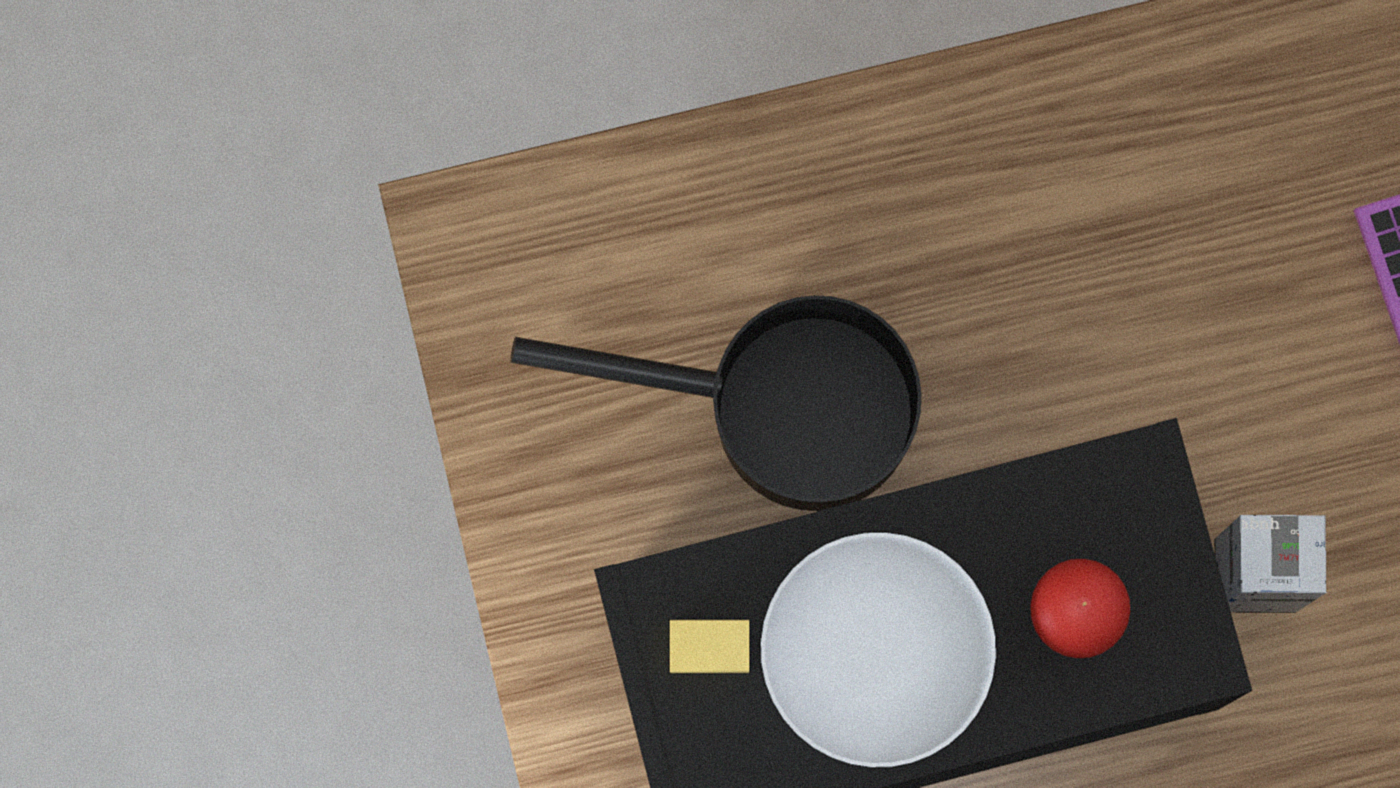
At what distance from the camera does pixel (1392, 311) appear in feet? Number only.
12.1
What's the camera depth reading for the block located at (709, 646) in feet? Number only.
11.1
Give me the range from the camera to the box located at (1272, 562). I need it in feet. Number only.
11.4
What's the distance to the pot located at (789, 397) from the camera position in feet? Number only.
12.1
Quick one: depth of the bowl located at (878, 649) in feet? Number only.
11.2
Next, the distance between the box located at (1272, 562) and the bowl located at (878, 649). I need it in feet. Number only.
1.1
